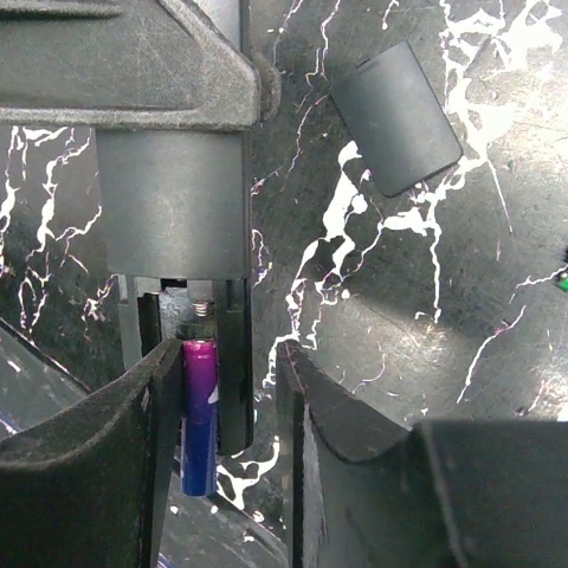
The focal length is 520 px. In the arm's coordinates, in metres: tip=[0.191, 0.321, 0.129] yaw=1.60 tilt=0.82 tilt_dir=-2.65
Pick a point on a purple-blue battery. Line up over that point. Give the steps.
Purple-blue battery: pixel (199, 431)
Where the gripper would land: (227, 349)
Error right in the image ≈ 0.002 m
Error up in the image ≈ -0.017 m
Image right, in the arm's axes = (cos(yaw), sin(yaw)) = (cos(1.60), sin(1.60)) = (-0.029, 1.000)
Image up, in the arm's axes = (-sin(yaw), cos(yaw)) = (-1.000, -0.029)
Move = error right * image right + error up * image up = 0.002 * (-0.029, 1.000) + (-0.017) * (-1.000, -0.029) = (0.017, 0.002) m
New position = tip + move = (0.191, 0.321) + (0.017, 0.002) = (0.208, 0.323) m
Length of the move = sqrt(0.017^2 + 0.002^2) = 0.017 m
Lined up before the move (within 0.02 m)? 0.017 < 0.02, so yes
